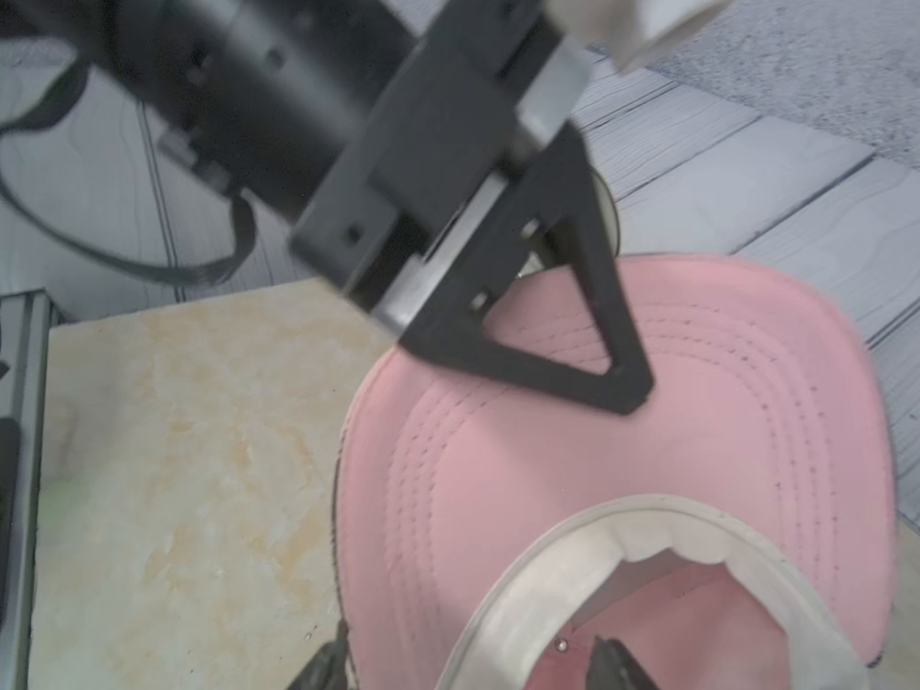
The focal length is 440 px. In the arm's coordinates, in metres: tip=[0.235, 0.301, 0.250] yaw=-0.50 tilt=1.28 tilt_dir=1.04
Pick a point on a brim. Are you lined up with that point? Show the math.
Brim: pixel (471, 461)
Spot straight below the gripper: below the picture
Gap right in the picture ≈ -0.001 m
Gap up in the picture ≈ 0.048 m
Picture right, in the arm's axes = (cos(yaw), sin(yaw)) = (cos(-0.50), sin(-0.50)) = (0.878, -0.479)
Picture up, in the arm's axes = (-sin(yaw), cos(yaw)) = (0.479, 0.878)
Move = gap right * picture right + gap up * picture up = -0.001 * (0.878, -0.479) + 0.048 * (0.479, 0.878) = (0.022, 0.043) m
New position = tip + move = (0.235, 0.301) + (0.022, 0.043) = (0.257, 0.344) m
Distance to move = sqrt(0.022^2 + 0.043^2) = 0.048 m
Lined up (within 0.02 m)? 0.048 >= 0.02, so no
